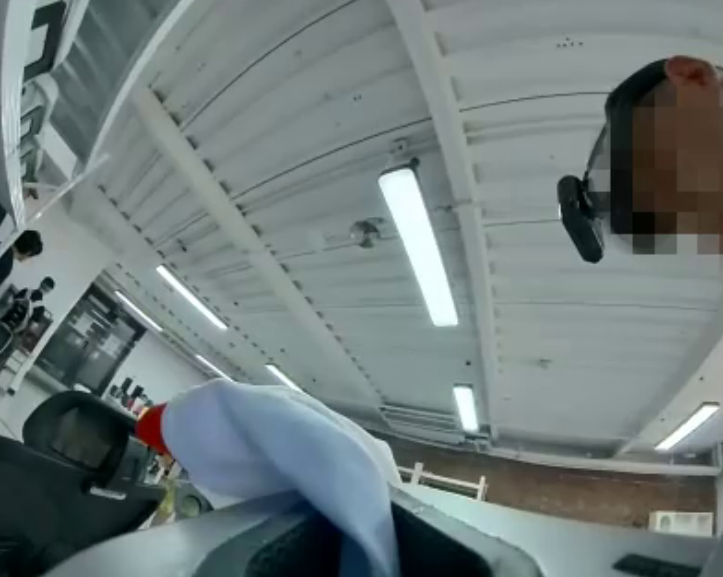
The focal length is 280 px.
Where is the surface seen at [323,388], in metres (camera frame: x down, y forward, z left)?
(1.938, 5.163, 0.753)

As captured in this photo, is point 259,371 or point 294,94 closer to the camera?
point 294,94

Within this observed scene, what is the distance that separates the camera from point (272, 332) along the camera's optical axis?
4.189 m

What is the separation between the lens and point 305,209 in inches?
90.44

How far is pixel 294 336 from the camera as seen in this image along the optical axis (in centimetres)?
402.6

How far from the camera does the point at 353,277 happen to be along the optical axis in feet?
8.852

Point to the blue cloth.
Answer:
(275, 443)

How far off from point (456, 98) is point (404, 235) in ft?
2.676

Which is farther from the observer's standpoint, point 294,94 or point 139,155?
point 139,155

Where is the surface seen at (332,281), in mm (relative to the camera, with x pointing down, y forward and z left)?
(-79, 2846, 290)

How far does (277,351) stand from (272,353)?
0.697 feet

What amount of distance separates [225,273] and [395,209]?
268.1 centimetres

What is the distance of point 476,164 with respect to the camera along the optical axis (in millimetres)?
1588

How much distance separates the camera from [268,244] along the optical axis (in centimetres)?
276.7

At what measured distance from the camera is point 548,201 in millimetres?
1537

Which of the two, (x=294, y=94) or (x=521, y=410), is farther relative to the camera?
(x=521, y=410)

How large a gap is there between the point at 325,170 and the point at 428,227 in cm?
89.9

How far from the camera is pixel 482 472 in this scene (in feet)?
12.326
